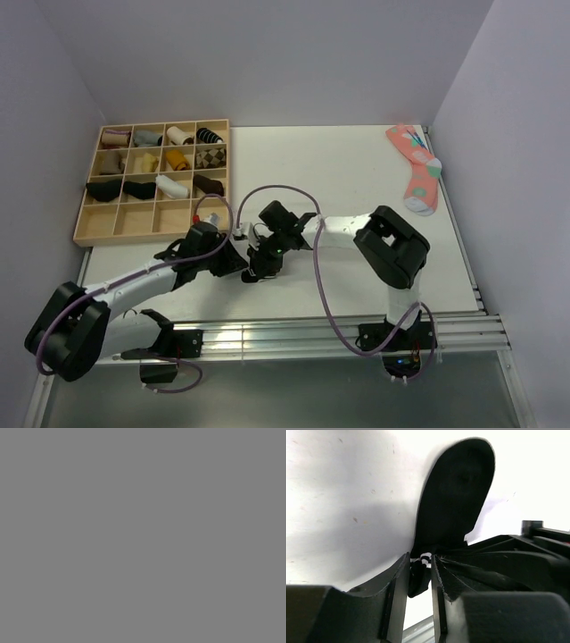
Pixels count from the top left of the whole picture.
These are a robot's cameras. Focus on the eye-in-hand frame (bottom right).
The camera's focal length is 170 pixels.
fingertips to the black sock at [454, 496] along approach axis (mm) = 60
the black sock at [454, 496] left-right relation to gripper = right
